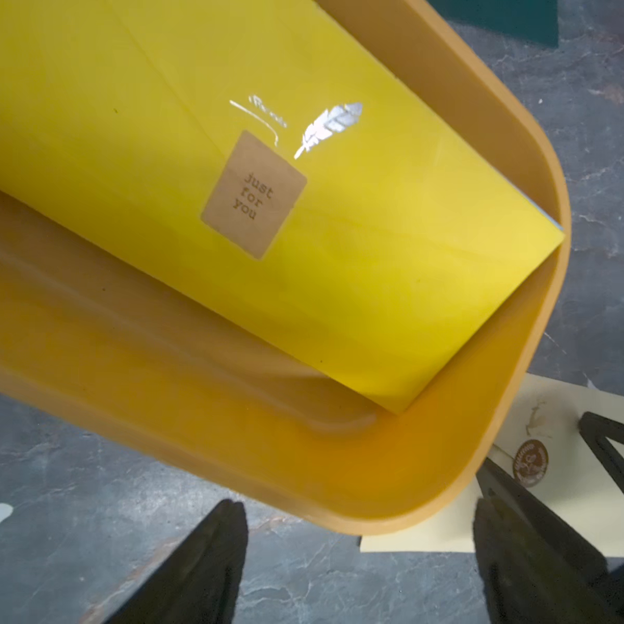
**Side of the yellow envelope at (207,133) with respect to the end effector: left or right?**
Left.

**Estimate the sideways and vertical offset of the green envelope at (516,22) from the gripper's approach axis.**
Right: 9.6cm, up: 14.0cm.

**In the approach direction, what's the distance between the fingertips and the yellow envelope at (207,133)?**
6.9cm.

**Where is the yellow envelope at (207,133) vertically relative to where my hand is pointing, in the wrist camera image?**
Up: 8.6cm.

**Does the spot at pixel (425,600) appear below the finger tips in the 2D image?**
Yes.

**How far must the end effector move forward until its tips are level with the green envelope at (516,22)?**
20.0cm.

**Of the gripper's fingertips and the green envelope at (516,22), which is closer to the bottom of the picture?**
The gripper's fingertips.

